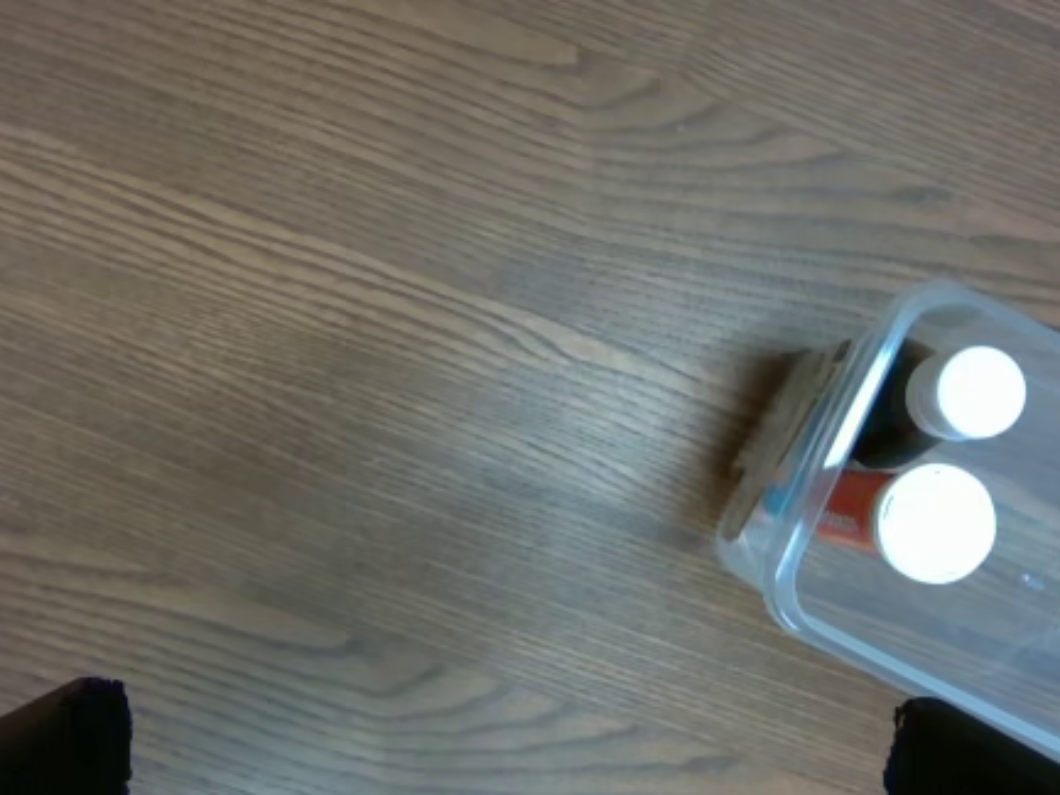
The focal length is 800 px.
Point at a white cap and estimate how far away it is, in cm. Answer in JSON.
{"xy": [936, 526], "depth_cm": 23.9}
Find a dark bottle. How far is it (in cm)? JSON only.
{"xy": [953, 393], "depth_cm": 25.6}
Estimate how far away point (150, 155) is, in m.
0.348
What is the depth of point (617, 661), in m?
0.361
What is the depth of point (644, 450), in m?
0.362
